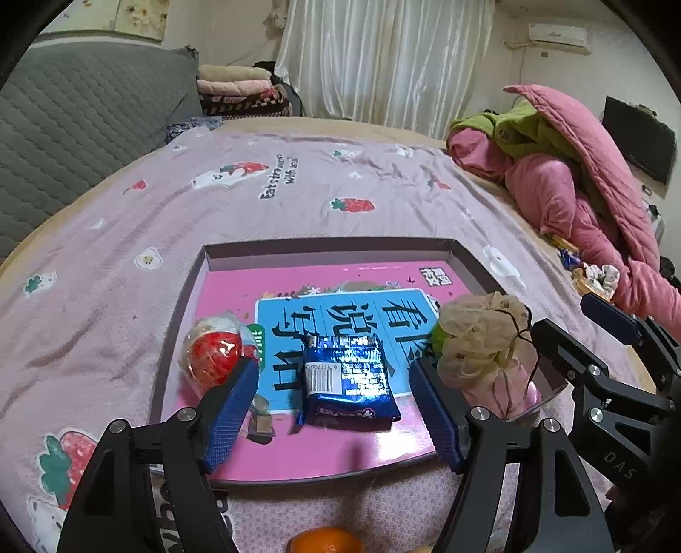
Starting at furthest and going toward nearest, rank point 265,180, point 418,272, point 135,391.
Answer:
point 265,180, point 418,272, point 135,391

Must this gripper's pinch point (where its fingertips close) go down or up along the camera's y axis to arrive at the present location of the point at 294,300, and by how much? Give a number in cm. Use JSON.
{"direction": "up", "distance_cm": 2.6}

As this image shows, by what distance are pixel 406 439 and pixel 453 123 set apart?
120.4 cm

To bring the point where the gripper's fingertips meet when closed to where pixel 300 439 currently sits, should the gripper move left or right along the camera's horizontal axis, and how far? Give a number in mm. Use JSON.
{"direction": "left", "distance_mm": 22}

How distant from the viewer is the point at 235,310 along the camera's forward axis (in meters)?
0.23

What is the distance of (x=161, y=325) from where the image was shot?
7.88 inches

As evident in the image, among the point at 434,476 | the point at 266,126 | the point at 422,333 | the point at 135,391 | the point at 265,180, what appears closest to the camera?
the point at 434,476

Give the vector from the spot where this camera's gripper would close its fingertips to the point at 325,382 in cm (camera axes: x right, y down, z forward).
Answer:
(-0.6, 2.0, 2.1)

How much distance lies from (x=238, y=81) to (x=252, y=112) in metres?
0.26

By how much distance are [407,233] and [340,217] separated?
0.337 ft

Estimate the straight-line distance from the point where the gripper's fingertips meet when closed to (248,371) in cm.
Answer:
4.5

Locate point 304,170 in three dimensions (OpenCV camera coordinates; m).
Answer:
(-0.066, -0.255, 0.508)

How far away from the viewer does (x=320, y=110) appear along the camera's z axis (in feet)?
6.90

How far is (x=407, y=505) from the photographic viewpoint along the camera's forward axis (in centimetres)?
11.7

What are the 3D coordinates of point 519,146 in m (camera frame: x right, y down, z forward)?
(0.588, -0.466, 0.595)

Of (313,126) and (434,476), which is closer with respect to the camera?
(434,476)

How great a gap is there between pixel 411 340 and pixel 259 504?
0.17m

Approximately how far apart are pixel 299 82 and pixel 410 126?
1.24 m

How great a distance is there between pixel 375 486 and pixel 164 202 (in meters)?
0.47

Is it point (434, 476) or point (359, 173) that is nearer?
point (434, 476)

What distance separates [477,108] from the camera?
7.006 ft

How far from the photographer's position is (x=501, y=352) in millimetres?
156

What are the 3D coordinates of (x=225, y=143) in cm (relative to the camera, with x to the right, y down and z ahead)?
(-33.6, -45.2, 65.6)

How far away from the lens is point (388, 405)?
0.15 m

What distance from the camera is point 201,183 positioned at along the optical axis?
421 millimetres

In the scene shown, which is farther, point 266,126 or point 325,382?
point 266,126

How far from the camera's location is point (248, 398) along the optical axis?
0.10 m
